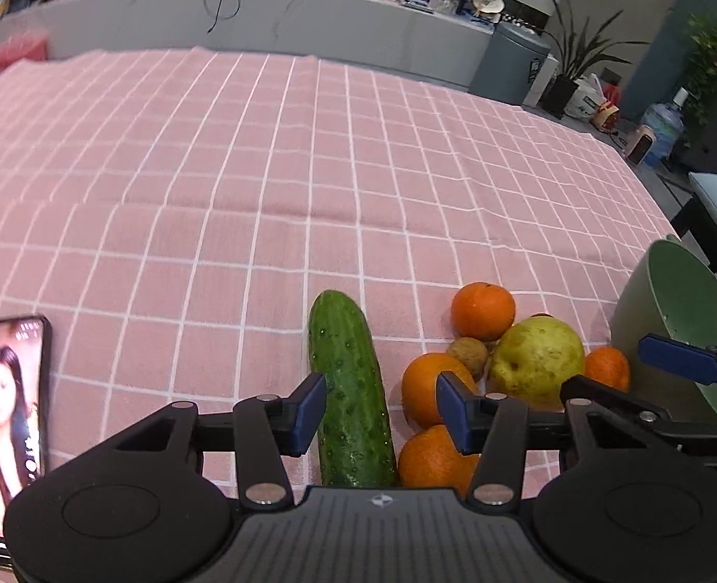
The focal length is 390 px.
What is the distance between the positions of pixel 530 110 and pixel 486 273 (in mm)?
1792

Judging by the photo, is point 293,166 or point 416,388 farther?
point 293,166

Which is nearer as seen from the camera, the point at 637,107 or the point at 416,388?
the point at 416,388

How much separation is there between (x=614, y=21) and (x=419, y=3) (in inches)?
45.98

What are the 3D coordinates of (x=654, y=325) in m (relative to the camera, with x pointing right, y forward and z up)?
(0.206, 0.212, -0.024)

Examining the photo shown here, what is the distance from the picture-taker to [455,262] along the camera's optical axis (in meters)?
0.305

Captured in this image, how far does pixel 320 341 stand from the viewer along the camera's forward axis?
0.205 metres

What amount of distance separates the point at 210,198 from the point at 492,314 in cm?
22.7

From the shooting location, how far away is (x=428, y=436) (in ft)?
0.586

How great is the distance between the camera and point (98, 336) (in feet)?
0.664

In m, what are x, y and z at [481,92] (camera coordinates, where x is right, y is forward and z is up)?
(0.528, 1.473, 0.869)

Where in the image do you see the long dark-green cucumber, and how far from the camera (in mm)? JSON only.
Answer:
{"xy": [351, 394], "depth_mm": 185}

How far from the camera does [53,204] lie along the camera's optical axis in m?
0.246

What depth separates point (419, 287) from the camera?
0.281 m

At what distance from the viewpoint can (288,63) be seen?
0.466 meters

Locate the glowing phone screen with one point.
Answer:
[3,425]

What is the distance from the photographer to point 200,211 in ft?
0.907

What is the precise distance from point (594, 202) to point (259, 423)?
0.510m

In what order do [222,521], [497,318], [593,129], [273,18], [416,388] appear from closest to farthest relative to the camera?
[222,521], [416,388], [497,318], [273,18], [593,129]
